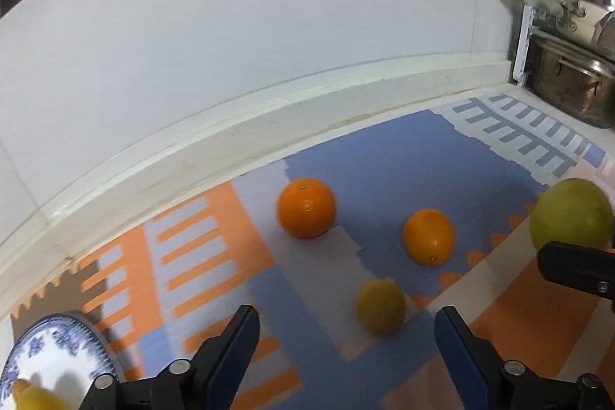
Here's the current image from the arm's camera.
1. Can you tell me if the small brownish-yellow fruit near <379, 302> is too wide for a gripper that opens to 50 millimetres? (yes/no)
No
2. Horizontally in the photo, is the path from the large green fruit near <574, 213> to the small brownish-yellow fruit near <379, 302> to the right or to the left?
Left
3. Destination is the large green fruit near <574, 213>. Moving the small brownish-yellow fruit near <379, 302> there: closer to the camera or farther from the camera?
Closer
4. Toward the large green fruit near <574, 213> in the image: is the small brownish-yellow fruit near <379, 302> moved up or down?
Up
